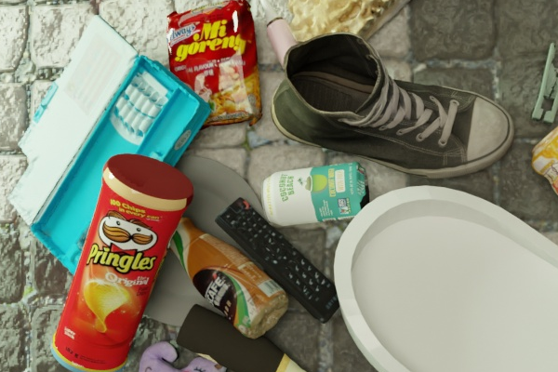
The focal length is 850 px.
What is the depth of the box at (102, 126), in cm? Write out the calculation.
Edges: (161, 63), (31, 232)
True size across the view ≈ 22.3 cm
Apparent size = √((161 − 31)² + (232 − 63)²) = 213 px
Depth = focal length × true size ÷ apparent size = 850 × 22.3 ÷ 213 = 89.0 cm
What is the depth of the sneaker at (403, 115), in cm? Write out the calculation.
Edges: (283, 76), (512, 141)
True size across the view ≈ 22.0 cm
Apparent size = √((512 − 283)² + (141 − 76)²) = 238 px
Depth = focal length × true size ÷ apparent size = 850 × 22.0 ÷ 238 = 78.6 cm
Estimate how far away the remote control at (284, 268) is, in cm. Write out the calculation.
Edges: (226, 207), (336, 312)
True size across the view ≈ 15.2 cm
Apparent size = √((336 − 226)² + (312 − 207)²) = 152 px
Depth = focal length × true size ÷ apparent size = 850 × 15.2 ÷ 152 = 85.0 cm
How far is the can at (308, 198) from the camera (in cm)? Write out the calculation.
Edges: (261, 202), (368, 188)
True size across the view ≈ 10.7 cm
Apparent size = √((368 − 261)² + (202 − 188)²) = 108 px
Depth = focal length × true size ÷ apparent size = 850 × 10.7 ÷ 108 = 84.2 cm
